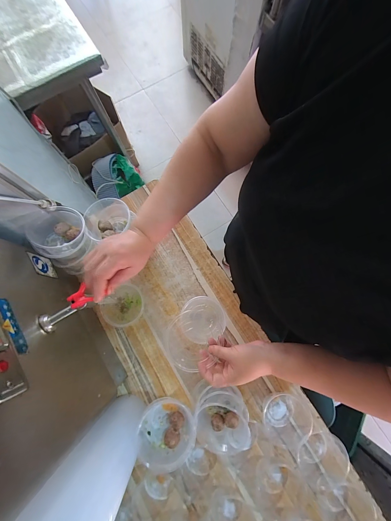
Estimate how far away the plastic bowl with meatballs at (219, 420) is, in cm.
45.9
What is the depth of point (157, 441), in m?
0.416
